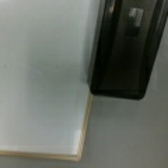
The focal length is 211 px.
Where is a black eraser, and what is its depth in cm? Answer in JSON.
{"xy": [122, 52], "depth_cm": 16.7}
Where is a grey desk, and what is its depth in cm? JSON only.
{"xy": [133, 133], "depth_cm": 24.7}
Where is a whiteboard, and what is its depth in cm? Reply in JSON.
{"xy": [42, 70], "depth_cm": 19.8}
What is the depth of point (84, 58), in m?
0.20
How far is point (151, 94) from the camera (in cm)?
22.9
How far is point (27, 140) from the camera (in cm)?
22.8
